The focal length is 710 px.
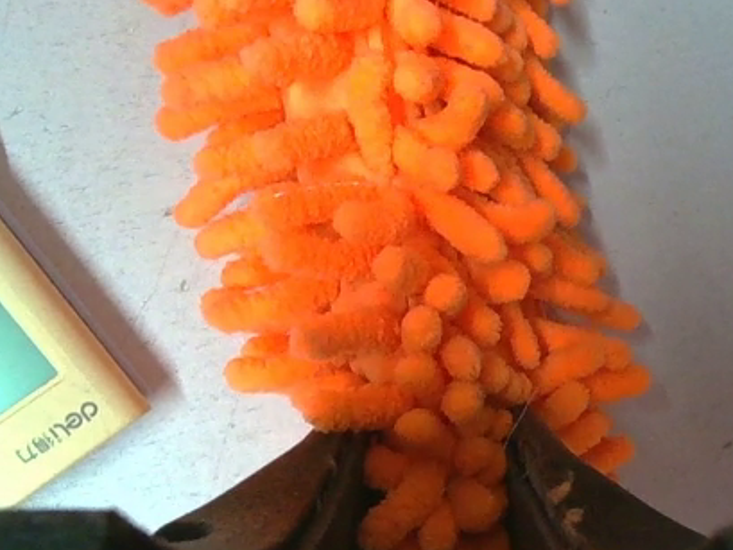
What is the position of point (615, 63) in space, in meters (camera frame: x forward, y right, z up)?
(0.190, 0.067, 0.057)

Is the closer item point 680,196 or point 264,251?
point 264,251

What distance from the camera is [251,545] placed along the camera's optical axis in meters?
0.069

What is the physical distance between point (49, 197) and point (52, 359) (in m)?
0.037

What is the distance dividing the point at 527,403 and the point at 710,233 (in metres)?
0.096

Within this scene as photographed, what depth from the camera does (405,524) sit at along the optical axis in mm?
110

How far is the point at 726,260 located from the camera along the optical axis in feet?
0.627

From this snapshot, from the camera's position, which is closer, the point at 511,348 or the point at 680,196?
the point at 511,348

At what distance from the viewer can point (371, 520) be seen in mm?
111

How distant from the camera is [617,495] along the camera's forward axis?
86 millimetres

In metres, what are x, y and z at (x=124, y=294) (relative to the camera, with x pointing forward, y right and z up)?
(0.165, -0.054, -0.005)

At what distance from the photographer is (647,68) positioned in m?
0.191

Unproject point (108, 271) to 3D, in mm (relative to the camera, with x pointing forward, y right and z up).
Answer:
(165, -57, 0)

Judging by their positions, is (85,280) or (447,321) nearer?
(447,321)

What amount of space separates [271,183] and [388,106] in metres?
0.025

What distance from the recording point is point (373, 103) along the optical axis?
0.125 meters

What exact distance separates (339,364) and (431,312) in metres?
0.019

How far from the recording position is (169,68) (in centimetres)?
13.8

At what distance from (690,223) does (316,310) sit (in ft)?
0.396

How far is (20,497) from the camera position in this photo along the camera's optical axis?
0.479 ft

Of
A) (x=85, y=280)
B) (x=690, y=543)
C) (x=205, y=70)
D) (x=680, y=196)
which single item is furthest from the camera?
(x=680, y=196)

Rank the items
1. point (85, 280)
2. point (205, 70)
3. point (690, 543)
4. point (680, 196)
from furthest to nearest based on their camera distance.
point (680, 196)
point (85, 280)
point (205, 70)
point (690, 543)

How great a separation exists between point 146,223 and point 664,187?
0.438ft
